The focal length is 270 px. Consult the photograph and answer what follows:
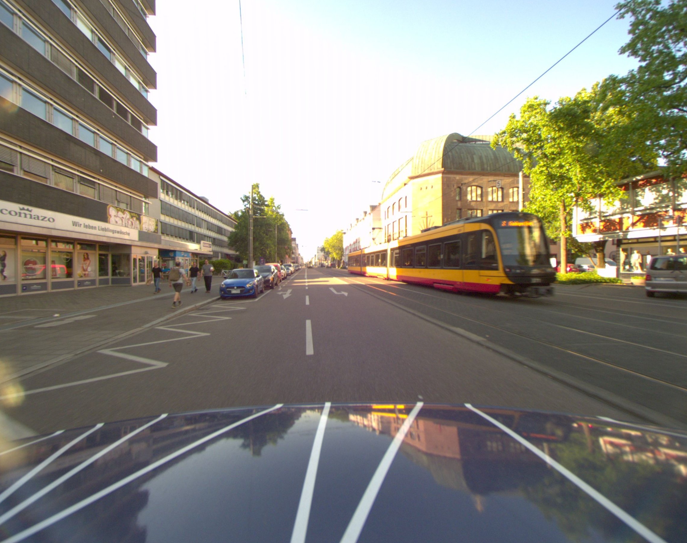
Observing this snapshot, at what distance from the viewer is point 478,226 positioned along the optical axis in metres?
10.9

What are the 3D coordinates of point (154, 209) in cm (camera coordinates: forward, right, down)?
(3789, -2768, -894)

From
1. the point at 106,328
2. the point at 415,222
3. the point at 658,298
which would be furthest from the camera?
the point at 415,222

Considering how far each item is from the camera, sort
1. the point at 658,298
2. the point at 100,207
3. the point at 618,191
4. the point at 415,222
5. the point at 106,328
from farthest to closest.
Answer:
the point at 415,222, the point at 618,191, the point at 100,207, the point at 658,298, the point at 106,328

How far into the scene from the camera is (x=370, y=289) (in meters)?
16.3

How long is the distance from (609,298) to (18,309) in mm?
25077

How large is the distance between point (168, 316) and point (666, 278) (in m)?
20.2

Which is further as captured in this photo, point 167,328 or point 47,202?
point 47,202

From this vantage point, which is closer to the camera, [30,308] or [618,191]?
[30,308]

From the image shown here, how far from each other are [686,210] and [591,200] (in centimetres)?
517

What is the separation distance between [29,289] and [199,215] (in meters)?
46.6

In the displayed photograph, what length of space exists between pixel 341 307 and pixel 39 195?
581 inches

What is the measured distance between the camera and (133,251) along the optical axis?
57.3 ft

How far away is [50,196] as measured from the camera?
12166 mm

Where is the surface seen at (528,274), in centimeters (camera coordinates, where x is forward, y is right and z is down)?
(893, 579, 10)

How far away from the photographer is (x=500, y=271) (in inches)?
390

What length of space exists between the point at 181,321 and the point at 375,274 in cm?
2017

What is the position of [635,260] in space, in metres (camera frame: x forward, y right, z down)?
(24.54, 24.57, -0.99)

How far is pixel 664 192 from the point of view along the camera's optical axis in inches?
821

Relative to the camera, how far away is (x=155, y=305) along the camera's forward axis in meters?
11.0

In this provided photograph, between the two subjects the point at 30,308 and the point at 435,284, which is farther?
the point at 435,284

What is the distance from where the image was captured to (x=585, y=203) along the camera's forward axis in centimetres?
2130

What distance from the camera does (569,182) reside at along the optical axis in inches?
902
